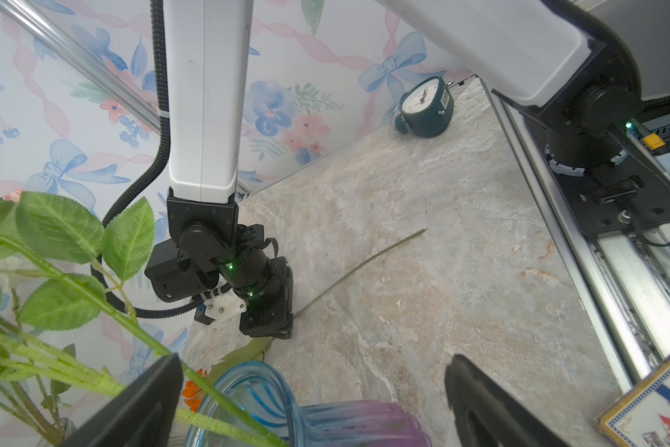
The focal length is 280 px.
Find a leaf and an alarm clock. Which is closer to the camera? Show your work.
Leaf: pixel (60, 228), depth ≈ 17.6 cm
Alarm clock: pixel (427, 103), depth ≈ 47.3 cm
Comparison: 17.6 < 47.3
Closer: leaf
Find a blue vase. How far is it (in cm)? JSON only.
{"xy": [355, 425], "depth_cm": 21.3}
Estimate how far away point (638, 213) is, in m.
0.262
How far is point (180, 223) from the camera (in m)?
0.265
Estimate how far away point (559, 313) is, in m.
0.267
